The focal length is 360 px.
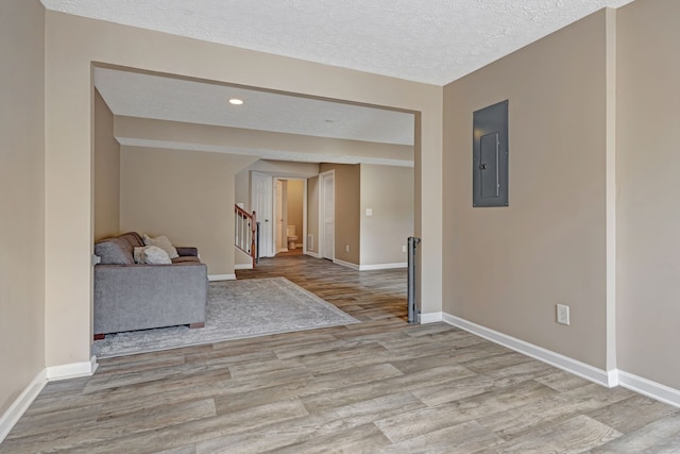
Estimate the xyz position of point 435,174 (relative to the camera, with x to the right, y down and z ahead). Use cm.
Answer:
(96, -52, 358)

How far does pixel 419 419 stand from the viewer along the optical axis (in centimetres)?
184

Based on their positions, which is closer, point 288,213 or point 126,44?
point 126,44

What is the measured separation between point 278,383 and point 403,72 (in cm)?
275

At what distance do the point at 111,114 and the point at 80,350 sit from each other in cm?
330

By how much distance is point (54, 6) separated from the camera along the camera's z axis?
2246 millimetres

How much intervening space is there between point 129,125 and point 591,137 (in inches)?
202

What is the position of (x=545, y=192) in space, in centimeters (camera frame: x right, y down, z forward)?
(149, -25, 258)

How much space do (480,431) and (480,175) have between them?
209 cm

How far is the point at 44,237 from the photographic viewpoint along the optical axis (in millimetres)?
2258

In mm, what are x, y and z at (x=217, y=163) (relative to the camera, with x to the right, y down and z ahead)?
(-2023, -1051, 5855)

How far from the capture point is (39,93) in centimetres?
219

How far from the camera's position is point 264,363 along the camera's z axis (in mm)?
2574

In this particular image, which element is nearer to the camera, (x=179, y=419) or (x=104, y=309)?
(x=179, y=419)

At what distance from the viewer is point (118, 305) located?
121 inches

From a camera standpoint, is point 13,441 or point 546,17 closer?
point 13,441

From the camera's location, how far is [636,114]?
2137 mm

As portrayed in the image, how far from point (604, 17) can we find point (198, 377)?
136 inches

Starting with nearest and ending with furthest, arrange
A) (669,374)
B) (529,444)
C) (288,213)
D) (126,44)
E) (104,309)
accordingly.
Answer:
(529,444) → (669,374) → (126,44) → (104,309) → (288,213)

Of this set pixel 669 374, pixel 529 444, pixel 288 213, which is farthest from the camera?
pixel 288 213

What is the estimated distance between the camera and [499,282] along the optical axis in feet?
9.80

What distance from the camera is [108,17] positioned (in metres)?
2.36

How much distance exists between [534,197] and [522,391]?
4.50 feet
